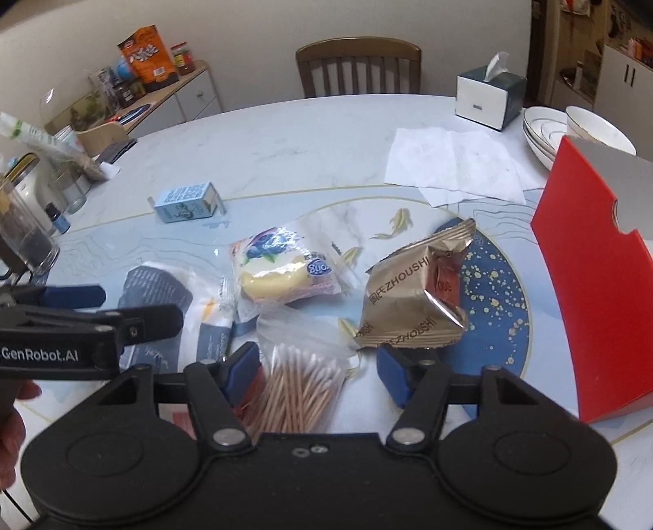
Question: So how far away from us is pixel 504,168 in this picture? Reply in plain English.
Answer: Roughly 310 mm.

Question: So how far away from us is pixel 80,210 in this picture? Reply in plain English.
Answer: Roughly 427 mm.

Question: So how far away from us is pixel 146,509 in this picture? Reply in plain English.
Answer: Roughly 32 mm.

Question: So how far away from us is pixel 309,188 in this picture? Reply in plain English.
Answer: Roughly 329 mm.

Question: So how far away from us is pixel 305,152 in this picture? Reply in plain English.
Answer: Roughly 381 mm.

